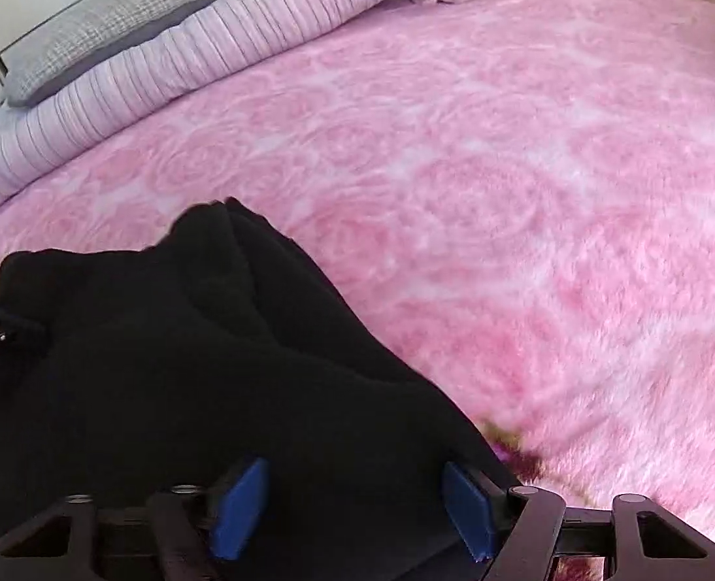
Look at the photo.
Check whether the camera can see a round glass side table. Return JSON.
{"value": false}

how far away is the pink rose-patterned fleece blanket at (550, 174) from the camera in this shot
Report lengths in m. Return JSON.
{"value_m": 0.313}

